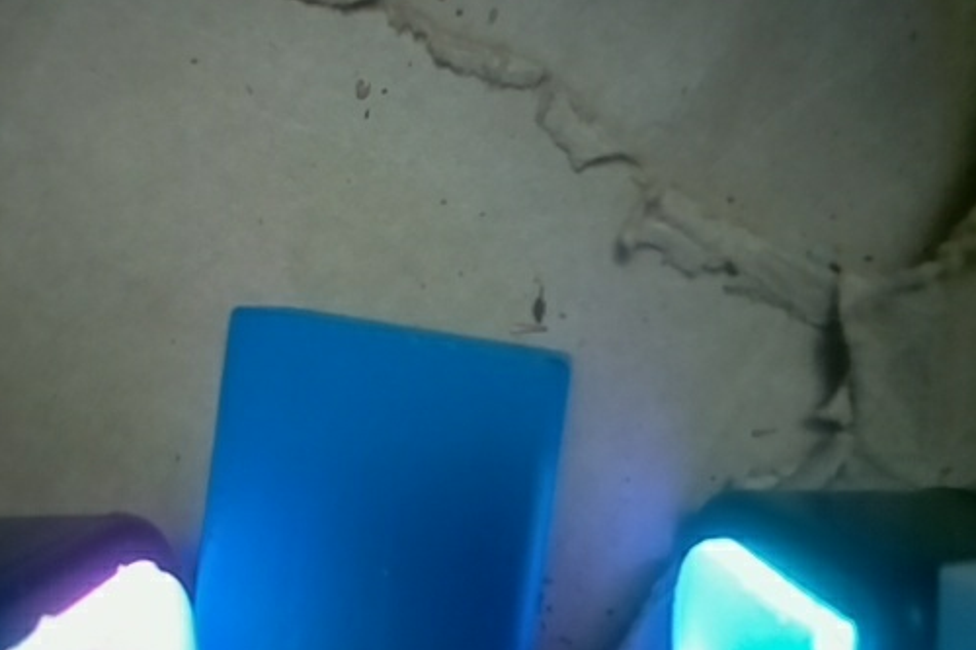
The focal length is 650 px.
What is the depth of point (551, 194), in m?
0.066
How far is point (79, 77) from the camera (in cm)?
7.0
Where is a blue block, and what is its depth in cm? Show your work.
Position in the image: (385, 471)
Opposite edges: (204, 540), (536, 584)
Apparent span = √((536 - 204)² + (584 - 540)²) = 335 px
Real span ≈ 3.5 cm
Distance = focal length × real span / apparent span = 650 × 3.5 / 335 = 6.8 cm
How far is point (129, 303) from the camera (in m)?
0.068
